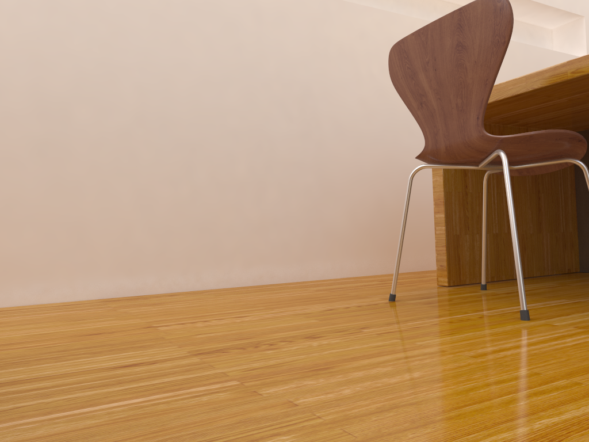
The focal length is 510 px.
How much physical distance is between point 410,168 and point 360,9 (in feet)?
2.46

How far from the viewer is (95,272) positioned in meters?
1.69

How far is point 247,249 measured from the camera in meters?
1.96

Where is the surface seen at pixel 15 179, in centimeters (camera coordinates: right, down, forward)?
(-87, -13, 158)

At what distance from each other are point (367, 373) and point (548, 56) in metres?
2.88

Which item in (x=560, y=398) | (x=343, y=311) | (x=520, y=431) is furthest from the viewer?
(x=343, y=311)

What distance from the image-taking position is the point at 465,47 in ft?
3.78

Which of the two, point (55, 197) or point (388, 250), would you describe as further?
point (388, 250)

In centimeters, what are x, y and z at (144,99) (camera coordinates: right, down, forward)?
(-53, -42, 179)

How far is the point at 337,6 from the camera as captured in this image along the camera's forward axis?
7.28 feet

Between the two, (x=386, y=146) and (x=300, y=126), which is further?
(x=386, y=146)

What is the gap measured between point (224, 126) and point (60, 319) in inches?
37.7

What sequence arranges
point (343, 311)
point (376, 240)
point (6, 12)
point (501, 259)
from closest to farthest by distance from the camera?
1. point (343, 311)
2. point (6, 12)
3. point (501, 259)
4. point (376, 240)

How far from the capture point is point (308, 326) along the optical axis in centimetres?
105

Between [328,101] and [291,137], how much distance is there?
0.25 metres

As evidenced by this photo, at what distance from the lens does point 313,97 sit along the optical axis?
2.13m

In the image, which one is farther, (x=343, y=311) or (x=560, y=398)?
(x=343, y=311)

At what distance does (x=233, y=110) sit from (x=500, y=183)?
3.34ft

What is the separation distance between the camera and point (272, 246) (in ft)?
6.60

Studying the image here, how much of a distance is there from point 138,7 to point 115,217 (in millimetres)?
744

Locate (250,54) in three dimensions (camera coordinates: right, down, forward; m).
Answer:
(-0.17, -0.65, 2.00)

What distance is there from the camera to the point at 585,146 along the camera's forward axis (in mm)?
1225

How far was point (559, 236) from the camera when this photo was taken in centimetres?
197
